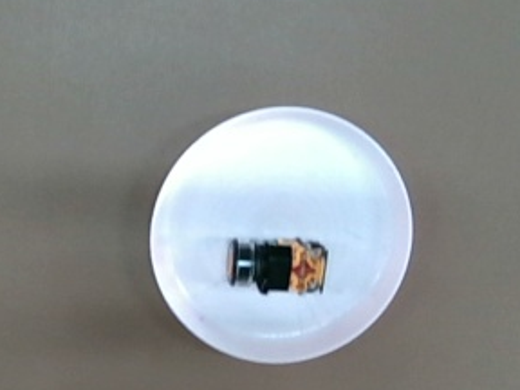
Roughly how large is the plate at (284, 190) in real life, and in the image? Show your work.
True span ≈ 18.4 cm
Opposite edges: (150, 234), (410, 234)
Apparent span = 410 − 150 = 260 px
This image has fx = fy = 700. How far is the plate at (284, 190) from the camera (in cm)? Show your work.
Depth = focal length × true span / apparent span = 700 × 18.4 / 260 = 49.5 cm
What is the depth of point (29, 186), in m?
0.51
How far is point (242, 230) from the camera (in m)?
0.51
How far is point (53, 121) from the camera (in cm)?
49.2
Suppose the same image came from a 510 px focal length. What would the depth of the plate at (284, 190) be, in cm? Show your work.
Depth = focal length × true span / apparent span = 510 × 18.4 / 260 = 36.1 cm
